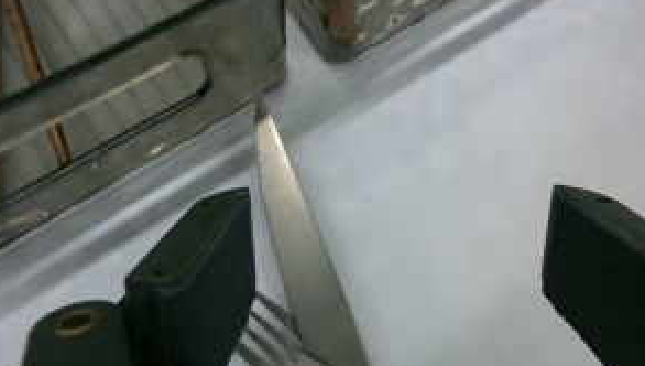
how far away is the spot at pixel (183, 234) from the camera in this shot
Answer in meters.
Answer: 0.082
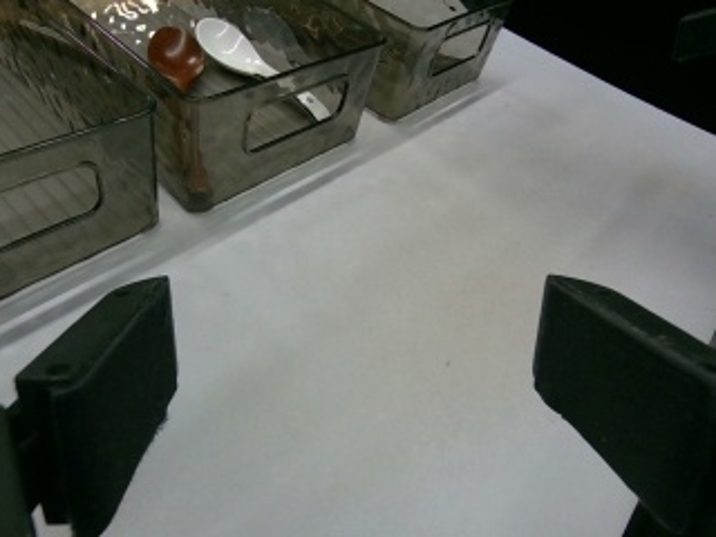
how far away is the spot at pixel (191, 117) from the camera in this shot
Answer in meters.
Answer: 0.229
